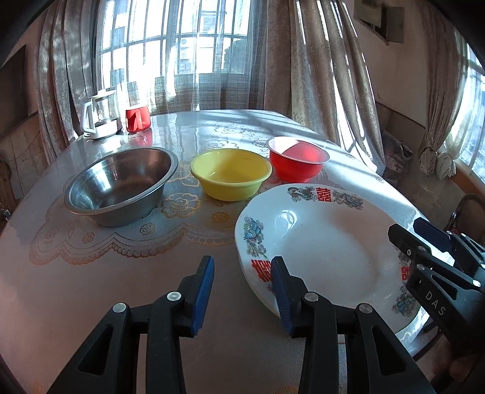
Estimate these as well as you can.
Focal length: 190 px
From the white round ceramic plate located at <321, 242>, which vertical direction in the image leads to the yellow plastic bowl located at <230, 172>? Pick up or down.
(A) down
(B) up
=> (B) up
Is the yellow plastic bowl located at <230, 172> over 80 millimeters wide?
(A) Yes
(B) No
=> (A) Yes
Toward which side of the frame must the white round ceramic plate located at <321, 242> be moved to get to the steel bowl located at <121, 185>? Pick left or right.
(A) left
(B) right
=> (A) left
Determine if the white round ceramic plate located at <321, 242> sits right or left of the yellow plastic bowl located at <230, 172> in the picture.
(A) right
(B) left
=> (A) right
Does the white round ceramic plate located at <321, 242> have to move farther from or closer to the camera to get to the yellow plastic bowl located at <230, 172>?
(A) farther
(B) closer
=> (A) farther
